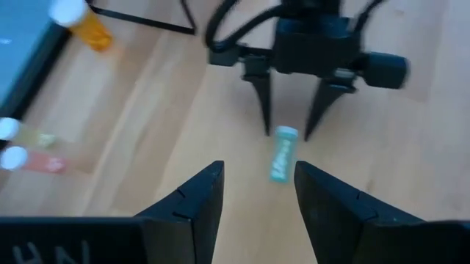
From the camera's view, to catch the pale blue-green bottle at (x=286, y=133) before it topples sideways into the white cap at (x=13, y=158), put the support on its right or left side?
left

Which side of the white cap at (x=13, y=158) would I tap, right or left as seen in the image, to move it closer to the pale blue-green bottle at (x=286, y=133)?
left

